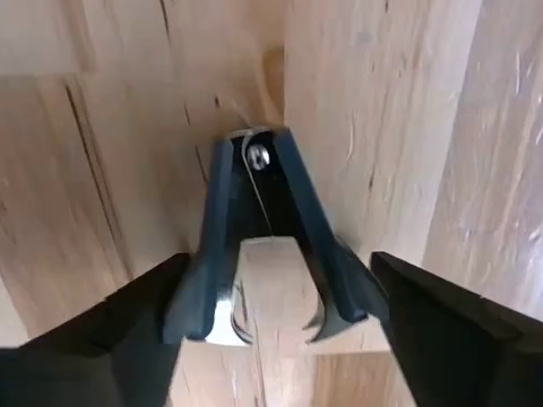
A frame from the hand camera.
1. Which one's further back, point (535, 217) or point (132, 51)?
point (535, 217)
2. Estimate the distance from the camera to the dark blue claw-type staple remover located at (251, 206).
roughly 0.086 m
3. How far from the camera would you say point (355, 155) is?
roughly 0.102 m
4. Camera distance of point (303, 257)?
roughly 0.084 m
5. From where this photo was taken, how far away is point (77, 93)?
roughly 0.088 m
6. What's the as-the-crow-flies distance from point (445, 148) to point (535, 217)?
roughly 0.041 m
